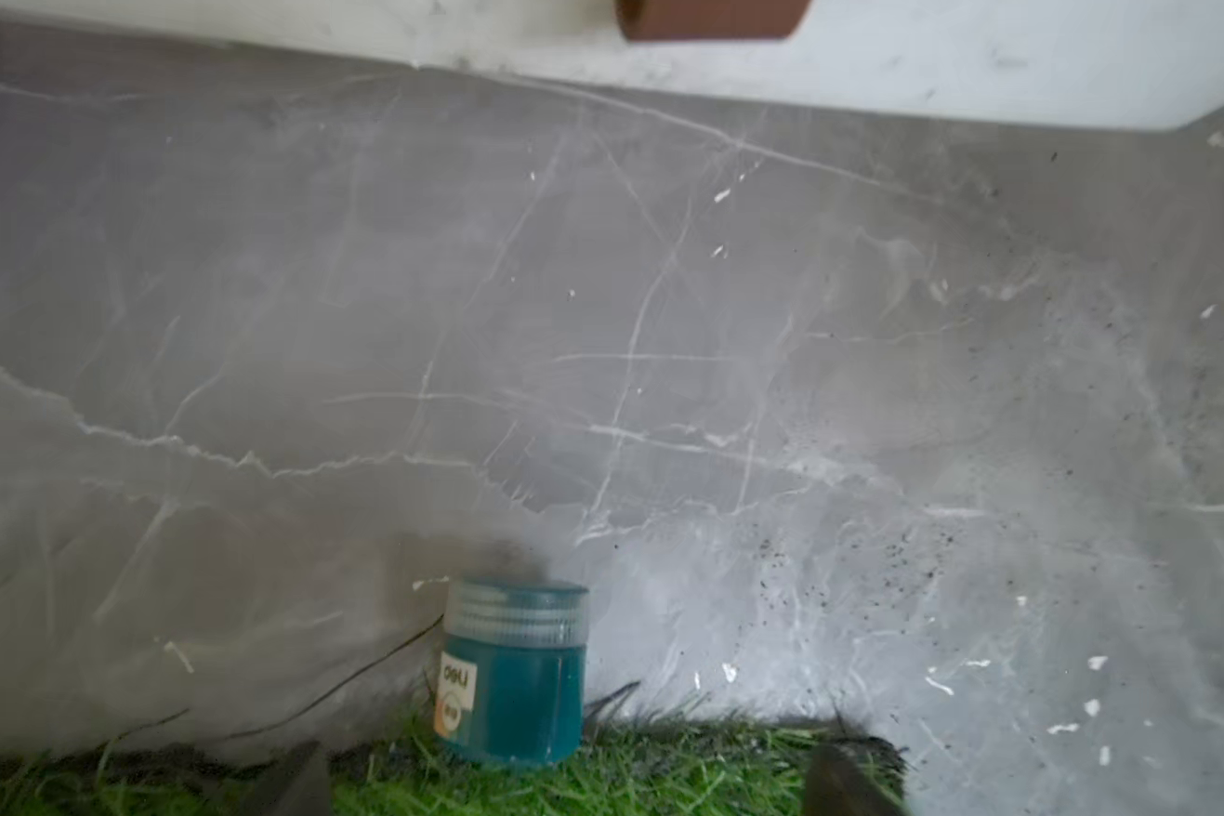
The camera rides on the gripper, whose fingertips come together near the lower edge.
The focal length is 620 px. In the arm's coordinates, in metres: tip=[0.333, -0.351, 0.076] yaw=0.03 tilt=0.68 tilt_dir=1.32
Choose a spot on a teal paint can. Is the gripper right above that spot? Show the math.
Teal paint can: pixel (513, 676)
Going straight down, the gripper lands at: (521, 718)
Offset right in the image ≈ -0.001 m
Offset up in the image ≈ 0.008 m
Image right, in the arm's axes = (cos(yaw), sin(yaw)) = (cos(0.03), sin(0.03)) = (1.000, 0.030)
Image up, in the arm's axes = (-sin(yaw), cos(yaw)) = (-0.030, 1.000)
Move = offset right · image right + offset up · image up = -0.001 · (1.000, 0.030) + 0.008 · (-0.030, 1.000) = (-0.001, 0.008) m
Target = tip + move = (0.333, -0.351) + (-0.001, 0.008) = (0.332, -0.343) m
Distance to move = √((-0.001)² + 0.008²) = 0.008 m
Lined up (within 0.02 m)? 0.008 < 0.02, so yes
